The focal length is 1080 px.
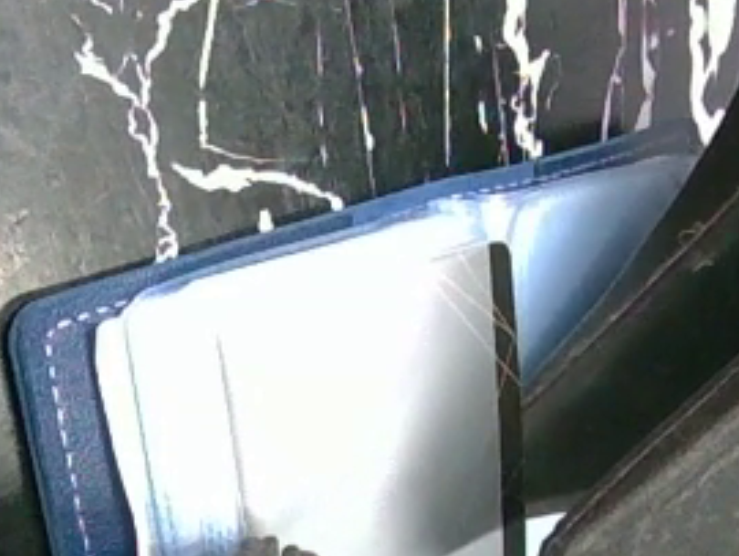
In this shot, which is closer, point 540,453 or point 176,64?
point 176,64

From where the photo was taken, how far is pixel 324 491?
6.06 inches

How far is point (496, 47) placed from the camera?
0.192 meters

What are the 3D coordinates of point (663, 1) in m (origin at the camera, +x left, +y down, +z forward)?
(-0.060, -0.055, 0.234)

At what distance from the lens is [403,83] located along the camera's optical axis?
175 millimetres

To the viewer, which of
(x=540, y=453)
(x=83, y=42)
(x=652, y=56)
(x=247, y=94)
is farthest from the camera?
(x=652, y=56)

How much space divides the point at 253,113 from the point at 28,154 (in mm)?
36

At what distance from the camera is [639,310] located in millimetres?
181

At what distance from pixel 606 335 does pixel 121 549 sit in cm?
8.8

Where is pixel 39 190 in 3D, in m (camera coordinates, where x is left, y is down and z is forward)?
(0.039, -0.010, 0.127)

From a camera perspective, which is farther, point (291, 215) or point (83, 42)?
point (291, 215)

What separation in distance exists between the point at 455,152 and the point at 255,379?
62mm

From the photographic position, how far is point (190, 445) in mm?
137

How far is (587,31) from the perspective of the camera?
0.213 m

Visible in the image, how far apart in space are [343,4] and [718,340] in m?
0.085

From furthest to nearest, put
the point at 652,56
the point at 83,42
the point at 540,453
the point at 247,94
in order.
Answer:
the point at 652,56
the point at 540,453
the point at 247,94
the point at 83,42

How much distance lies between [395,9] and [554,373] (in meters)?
0.063

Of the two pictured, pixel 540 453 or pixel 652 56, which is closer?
pixel 540 453

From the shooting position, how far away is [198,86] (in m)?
0.143

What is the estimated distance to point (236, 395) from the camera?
0.142 m

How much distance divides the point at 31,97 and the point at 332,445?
0.063 m

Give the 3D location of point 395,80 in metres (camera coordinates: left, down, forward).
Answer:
(-0.004, -0.030, 0.173)

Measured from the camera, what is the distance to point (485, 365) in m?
0.178
